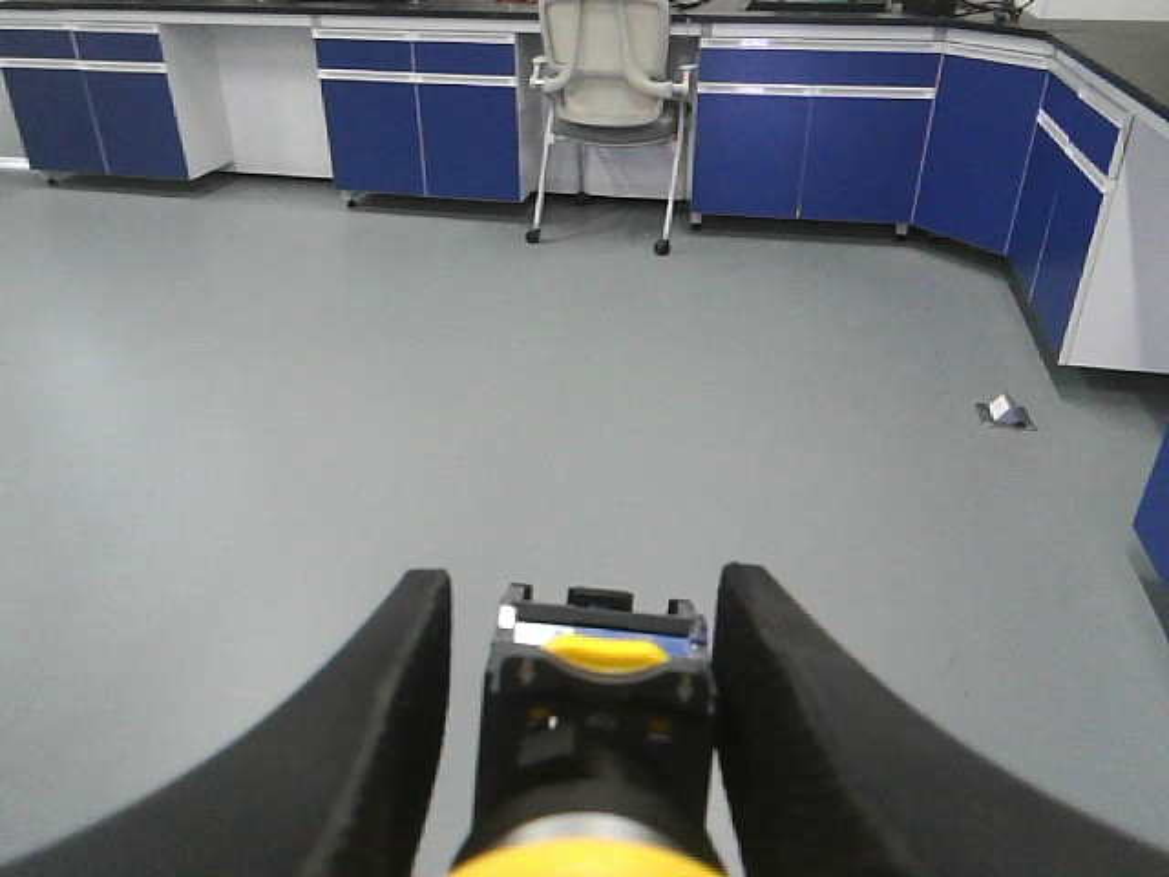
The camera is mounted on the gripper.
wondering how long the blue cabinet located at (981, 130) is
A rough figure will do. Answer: 22 inches
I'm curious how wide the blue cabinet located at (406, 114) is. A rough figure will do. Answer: 30 inches
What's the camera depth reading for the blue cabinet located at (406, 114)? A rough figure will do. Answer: 136 inches
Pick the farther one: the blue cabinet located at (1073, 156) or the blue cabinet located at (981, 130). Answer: The blue cabinet located at (981, 130)
